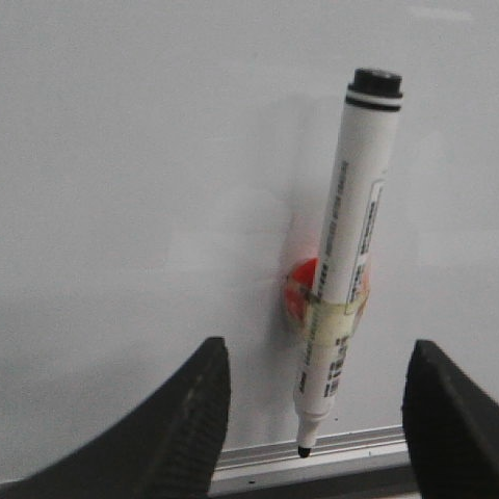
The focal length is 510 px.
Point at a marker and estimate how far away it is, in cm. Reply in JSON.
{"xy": [373, 101], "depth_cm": 13.3}
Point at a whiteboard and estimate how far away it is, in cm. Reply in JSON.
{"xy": [165, 130], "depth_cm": 15.3}
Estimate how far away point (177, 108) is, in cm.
15.1
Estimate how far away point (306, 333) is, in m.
0.166
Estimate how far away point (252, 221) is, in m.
0.171
